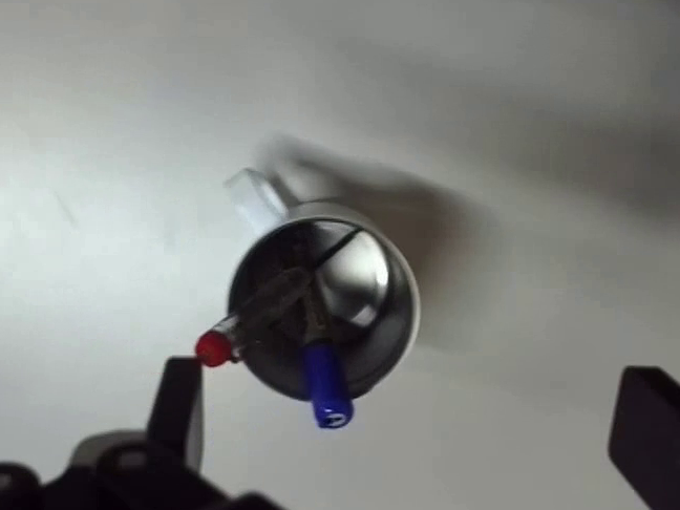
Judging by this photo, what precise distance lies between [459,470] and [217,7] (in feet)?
0.96

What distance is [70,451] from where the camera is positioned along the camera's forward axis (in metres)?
0.44

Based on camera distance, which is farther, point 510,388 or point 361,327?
point 510,388

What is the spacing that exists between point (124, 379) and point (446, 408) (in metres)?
0.19

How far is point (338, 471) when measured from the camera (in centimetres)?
45.0

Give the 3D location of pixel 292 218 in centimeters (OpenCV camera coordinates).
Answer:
(-2.2, -1.6, 35.1)

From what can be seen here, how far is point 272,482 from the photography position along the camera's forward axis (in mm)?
449

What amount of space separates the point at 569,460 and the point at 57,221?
323mm

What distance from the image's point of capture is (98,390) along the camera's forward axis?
43.7 cm

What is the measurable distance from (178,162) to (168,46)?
0.06 metres

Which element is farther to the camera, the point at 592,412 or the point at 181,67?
the point at 592,412

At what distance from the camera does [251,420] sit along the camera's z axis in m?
0.44

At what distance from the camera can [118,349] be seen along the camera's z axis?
43.3cm

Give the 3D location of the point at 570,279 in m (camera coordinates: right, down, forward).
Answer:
(0.125, 0.014, 0.436)

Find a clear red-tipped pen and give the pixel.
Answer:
[215, 348]

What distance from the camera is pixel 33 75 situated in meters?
0.41

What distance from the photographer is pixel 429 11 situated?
41.2cm
